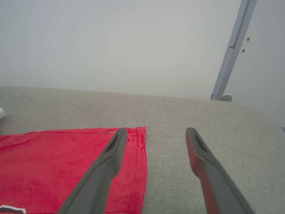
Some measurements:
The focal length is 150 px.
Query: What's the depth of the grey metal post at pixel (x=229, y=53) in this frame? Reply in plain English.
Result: 50.1 cm, roughly.
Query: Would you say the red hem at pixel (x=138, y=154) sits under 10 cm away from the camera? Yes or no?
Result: no
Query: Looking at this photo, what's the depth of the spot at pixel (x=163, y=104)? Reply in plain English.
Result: Looks like 36.1 cm.
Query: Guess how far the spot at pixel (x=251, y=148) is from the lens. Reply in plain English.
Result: Somewhere near 25.9 cm.
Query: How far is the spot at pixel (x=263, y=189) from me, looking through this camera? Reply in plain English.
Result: 20.1 cm or so.
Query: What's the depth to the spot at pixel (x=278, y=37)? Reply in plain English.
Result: It's 45.6 cm away.
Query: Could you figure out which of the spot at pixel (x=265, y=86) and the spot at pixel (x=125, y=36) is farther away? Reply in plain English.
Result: I think the spot at pixel (x=265, y=86).
